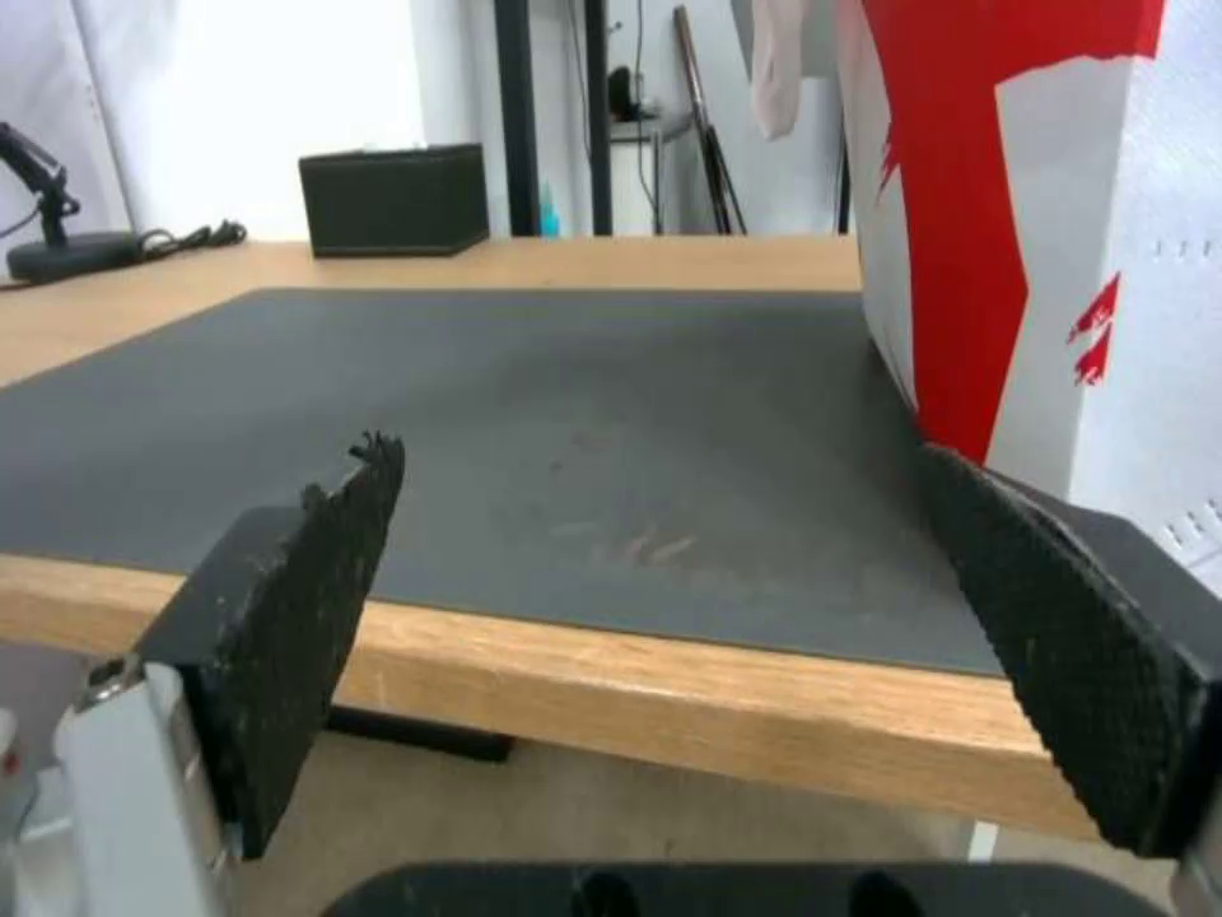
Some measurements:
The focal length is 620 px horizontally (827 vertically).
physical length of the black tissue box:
9 inches
